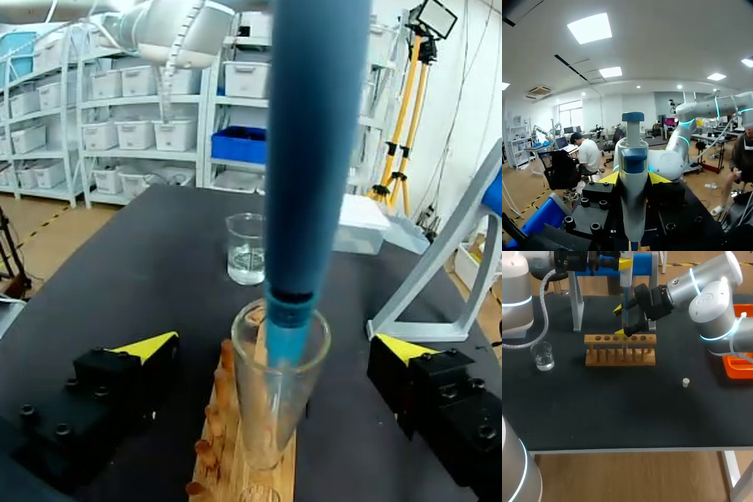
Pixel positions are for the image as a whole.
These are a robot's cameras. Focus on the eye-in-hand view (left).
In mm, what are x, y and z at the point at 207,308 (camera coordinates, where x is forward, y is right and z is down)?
(335, -56, 73)

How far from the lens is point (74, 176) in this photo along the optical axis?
6.876 feet

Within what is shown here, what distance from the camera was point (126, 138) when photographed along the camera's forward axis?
1769 mm

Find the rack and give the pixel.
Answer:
(236, 494)

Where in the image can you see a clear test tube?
(274, 391)

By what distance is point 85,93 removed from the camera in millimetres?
1783

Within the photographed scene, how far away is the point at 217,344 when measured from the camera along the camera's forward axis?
28.9cm

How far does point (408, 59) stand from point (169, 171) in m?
2.00

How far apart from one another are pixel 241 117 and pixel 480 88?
229.2 cm

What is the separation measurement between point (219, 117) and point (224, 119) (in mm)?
140

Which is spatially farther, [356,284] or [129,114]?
[129,114]

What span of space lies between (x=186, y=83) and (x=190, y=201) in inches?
56.01

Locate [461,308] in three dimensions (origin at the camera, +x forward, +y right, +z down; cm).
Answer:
(34.2, 35.6, 10.2)

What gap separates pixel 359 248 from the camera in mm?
458

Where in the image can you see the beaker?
(244,248)

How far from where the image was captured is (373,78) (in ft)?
5.11

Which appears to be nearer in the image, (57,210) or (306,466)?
(306,466)

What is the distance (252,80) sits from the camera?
54.53 inches

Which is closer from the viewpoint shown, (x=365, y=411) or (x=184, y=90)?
(x=365, y=411)

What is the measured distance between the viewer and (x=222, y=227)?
505 mm
